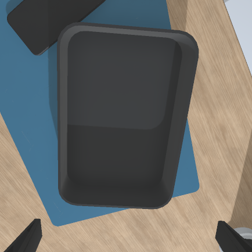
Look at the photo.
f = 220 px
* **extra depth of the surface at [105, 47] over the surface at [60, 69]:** 5.5 cm.
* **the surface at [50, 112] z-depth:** 39.9 cm.
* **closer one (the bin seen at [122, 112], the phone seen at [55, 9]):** The phone.
